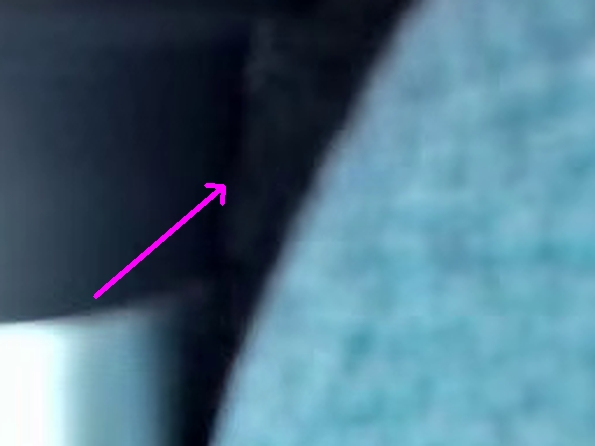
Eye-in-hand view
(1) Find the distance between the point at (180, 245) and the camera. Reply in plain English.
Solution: The camera is 8.6 centimeters from the point at (180, 245).
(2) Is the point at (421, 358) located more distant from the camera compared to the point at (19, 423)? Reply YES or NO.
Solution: NO
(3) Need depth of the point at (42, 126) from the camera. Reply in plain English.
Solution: 7.2 centimeters, roughly.
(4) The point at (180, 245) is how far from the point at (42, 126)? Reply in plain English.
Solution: I get 2.2 centimeters.
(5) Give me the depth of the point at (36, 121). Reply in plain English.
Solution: The point at (36, 121) sits about 7.1 centimeters away.
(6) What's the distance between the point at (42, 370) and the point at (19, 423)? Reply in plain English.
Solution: I get 1.2 centimeters.
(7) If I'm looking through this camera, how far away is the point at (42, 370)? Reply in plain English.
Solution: 8.4 centimeters or so.
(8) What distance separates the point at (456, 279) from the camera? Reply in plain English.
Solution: I'd say 6.3 centimeters.
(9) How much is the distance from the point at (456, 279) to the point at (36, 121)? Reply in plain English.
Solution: Around 4.4 centimeters.
